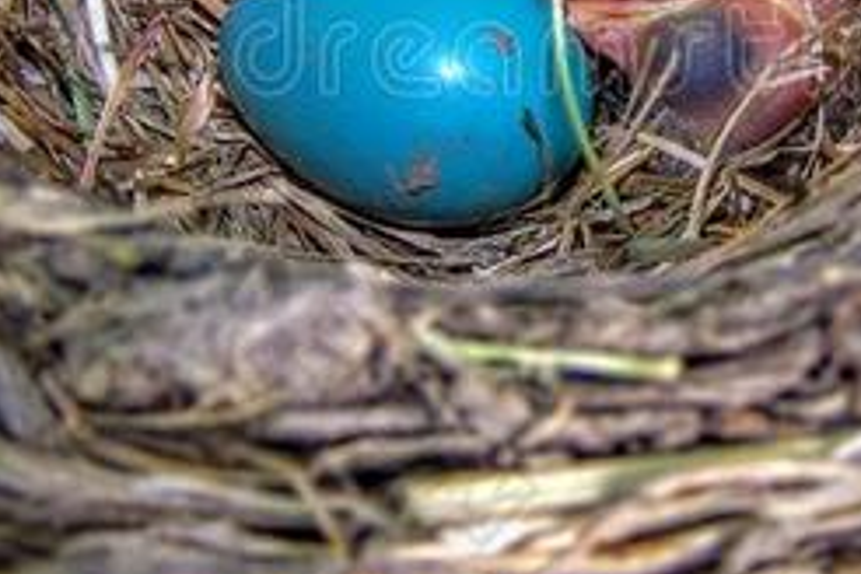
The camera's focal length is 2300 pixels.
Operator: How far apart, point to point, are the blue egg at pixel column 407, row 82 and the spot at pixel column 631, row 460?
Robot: 52 mm
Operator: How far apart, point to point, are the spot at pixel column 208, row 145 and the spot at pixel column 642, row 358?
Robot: 69 mm
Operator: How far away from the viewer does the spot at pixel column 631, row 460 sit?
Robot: 132 mm
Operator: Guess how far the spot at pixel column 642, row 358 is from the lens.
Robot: 135 mm
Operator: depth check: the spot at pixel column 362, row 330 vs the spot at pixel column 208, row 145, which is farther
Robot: the spot at pixel column 208, row 145
